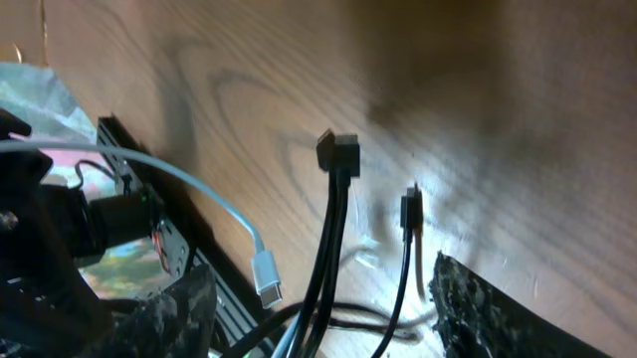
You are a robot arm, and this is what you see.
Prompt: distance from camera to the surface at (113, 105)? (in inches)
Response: The depth is 20.3 inches.

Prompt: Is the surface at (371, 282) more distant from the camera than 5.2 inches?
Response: Yes

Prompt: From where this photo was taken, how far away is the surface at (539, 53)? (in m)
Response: Roughly 0.161 metres.

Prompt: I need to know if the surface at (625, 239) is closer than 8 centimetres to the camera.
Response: No

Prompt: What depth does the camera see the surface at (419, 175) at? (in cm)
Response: Somewhere near 21.1 centimetres.

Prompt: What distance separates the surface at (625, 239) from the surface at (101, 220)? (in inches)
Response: Approximately 17.7 inches.

